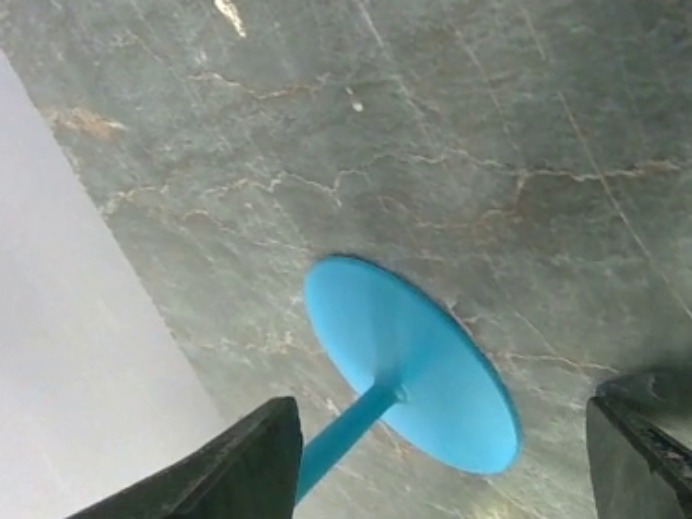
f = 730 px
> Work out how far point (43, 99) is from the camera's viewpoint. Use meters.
about 0.273 m
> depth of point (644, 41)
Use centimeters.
about 8.7 cm
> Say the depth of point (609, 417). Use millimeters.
about 127 mm
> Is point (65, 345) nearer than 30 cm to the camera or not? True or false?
false
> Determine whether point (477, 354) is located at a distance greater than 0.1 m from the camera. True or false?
true
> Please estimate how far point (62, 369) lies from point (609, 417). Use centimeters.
about 36.0 cm
